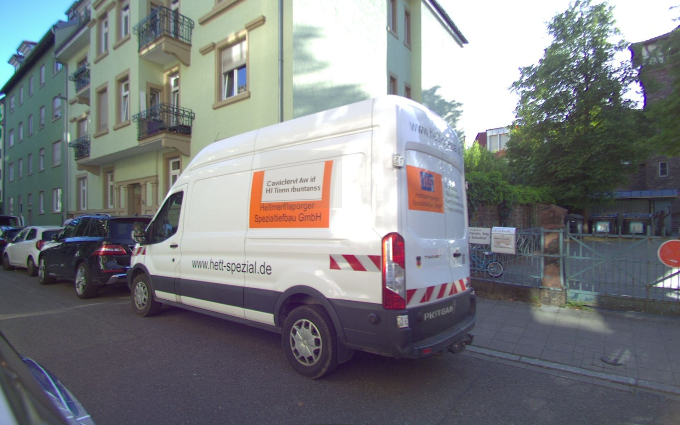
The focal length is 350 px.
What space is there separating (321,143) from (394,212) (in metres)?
1.10

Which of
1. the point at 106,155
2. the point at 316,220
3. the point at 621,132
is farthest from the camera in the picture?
the point at 621,132

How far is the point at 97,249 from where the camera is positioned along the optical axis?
22.8ft

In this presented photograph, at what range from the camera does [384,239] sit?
2.99 m

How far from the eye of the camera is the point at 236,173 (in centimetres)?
439

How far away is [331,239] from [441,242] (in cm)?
107

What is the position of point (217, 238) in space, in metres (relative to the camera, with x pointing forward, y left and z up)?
(4.43, 1.47, -0.33)

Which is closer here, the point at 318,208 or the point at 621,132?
the point at 318,208

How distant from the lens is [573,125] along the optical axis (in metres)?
20.6

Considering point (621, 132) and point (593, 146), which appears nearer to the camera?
point (621, 132)

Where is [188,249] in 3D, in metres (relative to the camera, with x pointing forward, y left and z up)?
(4.85, 2.01, -0.51)

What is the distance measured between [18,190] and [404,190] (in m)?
37.5

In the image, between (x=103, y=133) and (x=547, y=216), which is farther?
(x=103, y=133)

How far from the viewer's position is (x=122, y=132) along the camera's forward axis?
1439cm

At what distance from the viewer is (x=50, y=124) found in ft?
78.8

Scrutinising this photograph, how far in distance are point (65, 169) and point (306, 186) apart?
23.5 meters

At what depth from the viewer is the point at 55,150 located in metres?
23.5

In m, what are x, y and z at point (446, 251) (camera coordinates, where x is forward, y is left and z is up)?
(3.47, -1.09, -0.38)

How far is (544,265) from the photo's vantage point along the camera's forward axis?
5.96 meters

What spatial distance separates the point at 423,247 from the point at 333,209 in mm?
896

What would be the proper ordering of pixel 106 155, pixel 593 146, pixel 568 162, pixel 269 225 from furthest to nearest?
pixel 568 162 > pixel 593 146 > pixel 106 155 > pixel 269 225

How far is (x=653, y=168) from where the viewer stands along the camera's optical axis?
1075 inches

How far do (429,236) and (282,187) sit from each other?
1.62 meters
